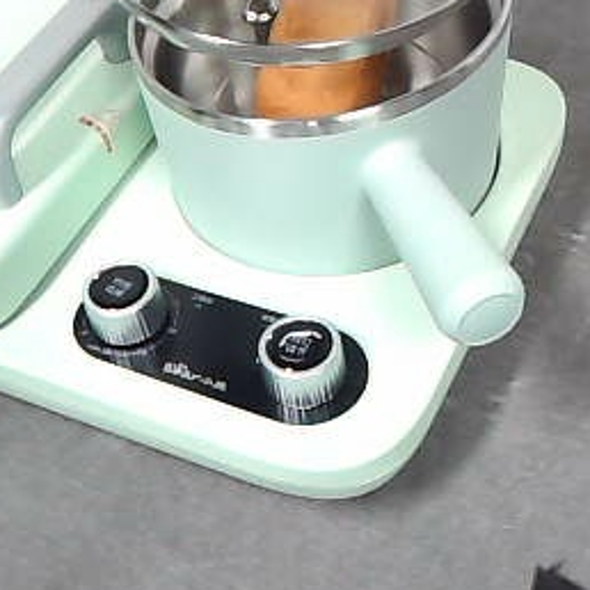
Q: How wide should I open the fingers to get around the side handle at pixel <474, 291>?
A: Approx. 2.7 centimeters
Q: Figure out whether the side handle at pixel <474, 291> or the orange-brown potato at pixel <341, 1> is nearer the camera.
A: The side handle
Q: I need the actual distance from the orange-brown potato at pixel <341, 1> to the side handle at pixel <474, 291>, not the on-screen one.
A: Approx. 14.3 centimeters
